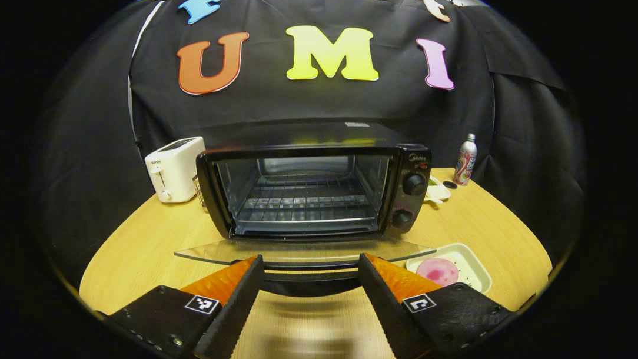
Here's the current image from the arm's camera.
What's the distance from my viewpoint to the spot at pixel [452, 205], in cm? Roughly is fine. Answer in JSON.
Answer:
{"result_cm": 37}
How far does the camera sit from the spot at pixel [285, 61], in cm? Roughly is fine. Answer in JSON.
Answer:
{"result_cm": 52}
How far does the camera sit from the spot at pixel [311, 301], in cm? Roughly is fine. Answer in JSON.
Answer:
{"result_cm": 19}
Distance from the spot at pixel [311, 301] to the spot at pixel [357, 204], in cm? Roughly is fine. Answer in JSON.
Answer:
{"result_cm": 20}
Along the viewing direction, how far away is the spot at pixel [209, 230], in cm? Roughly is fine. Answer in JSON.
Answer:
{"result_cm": 31}
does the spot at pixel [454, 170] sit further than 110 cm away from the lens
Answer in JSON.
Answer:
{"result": false}
